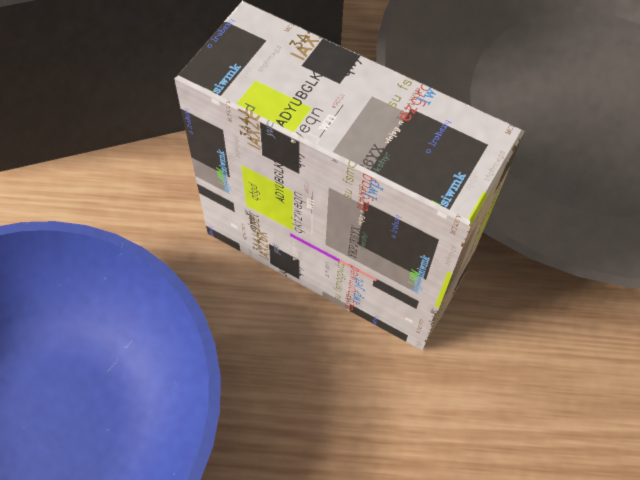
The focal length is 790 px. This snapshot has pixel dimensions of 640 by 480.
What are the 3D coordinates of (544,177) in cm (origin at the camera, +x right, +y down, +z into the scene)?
(7.5, -2.1, 26.4)

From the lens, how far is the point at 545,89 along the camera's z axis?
0.28m

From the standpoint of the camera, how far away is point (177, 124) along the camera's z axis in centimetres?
27.1

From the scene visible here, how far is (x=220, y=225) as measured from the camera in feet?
0.80

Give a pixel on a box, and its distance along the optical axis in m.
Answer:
(340, 169), 0.180 m

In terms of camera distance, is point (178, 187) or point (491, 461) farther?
point (178, 187)

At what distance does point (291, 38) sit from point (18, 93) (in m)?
0.09

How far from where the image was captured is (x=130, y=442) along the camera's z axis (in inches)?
8.61

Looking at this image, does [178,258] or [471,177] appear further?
[178,258]

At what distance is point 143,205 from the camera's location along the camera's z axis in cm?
26.0

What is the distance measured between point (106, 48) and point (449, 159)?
0.11 m

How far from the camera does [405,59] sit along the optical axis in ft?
0.88

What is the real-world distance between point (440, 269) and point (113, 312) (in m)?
0.10

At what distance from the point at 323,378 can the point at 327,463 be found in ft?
0.08

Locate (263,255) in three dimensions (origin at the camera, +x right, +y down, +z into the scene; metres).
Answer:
(-0.018, 0.005, 0.244)

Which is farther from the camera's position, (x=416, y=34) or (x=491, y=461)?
(x=416, y=34)

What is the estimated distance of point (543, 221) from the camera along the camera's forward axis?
0.813 feet

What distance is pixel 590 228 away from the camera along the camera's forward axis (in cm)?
25.0
